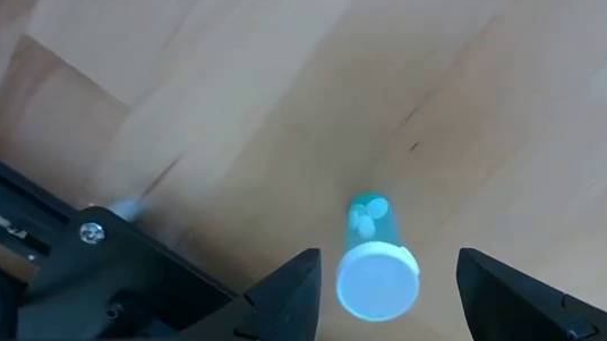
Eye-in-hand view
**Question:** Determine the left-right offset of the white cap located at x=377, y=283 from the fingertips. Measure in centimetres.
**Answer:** 0.3 cm left

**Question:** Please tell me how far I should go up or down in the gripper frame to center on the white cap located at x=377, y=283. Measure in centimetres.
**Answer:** 0.9 cm down

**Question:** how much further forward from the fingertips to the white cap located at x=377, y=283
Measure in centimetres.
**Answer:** 0.6 cm

